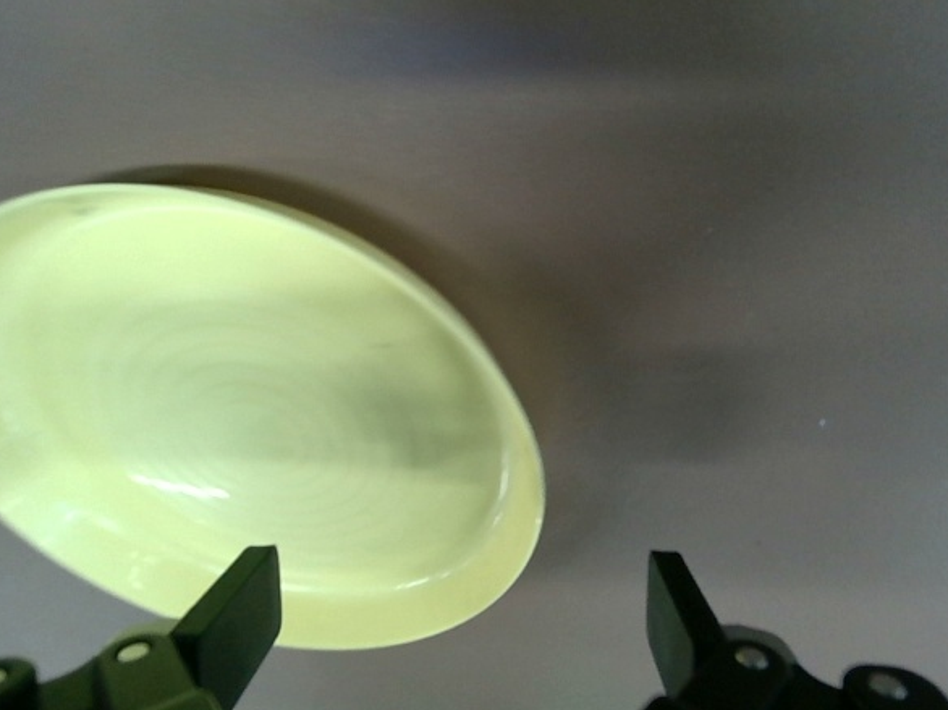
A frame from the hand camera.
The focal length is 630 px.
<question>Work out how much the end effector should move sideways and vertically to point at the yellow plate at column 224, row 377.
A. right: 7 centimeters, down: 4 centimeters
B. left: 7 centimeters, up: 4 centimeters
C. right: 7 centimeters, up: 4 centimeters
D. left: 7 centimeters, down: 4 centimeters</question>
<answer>B. left: 7 centimeters, up: 4 centimeters</answer>
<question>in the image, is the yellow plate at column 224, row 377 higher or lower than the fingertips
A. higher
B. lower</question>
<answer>A. higher</answer>
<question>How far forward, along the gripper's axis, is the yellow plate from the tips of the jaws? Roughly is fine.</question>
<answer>3 centimeters</answer>
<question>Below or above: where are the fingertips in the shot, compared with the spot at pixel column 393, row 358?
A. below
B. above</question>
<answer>A. below</answer>
